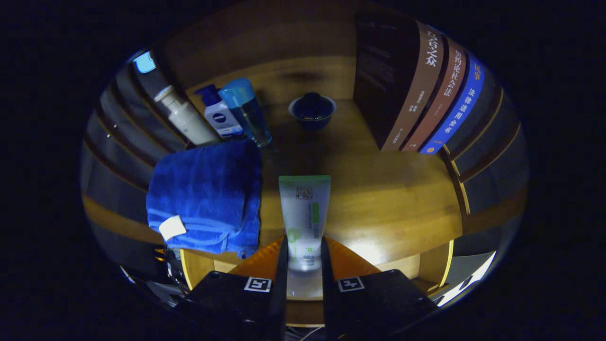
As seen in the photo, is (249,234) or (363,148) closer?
(249,234)

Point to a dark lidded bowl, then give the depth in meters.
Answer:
[313, 110], 0.218 meters

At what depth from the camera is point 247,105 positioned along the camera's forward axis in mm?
165

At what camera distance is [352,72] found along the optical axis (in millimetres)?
224

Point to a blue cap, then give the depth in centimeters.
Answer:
(237, 93), 14.1 centimeters

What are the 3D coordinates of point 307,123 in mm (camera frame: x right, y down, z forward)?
(2, -95, 228)

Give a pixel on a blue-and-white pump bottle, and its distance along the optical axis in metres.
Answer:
(218, 113), 0.196 metres

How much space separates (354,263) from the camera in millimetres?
86

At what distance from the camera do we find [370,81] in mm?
186

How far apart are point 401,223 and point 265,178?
0.214 m

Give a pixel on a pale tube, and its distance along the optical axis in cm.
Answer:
[304,213], 11.2 cm

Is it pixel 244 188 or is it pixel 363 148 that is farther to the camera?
pixel 363 148

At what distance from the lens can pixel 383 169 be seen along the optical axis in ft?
0.714

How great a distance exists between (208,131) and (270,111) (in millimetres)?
138

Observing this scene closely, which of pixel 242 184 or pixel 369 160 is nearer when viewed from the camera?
pixel 242 184

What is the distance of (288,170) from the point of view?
23.2cm

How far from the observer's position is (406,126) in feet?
0.556

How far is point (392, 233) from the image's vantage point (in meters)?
0.176

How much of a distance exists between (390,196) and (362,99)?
0.204 meters

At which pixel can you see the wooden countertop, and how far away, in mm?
(388,199), 197 mm

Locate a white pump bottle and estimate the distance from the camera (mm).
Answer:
(185, 118), 172 mm

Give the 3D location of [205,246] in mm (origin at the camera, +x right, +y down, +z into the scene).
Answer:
(-140, 112, 160)

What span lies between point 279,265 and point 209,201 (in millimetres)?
120
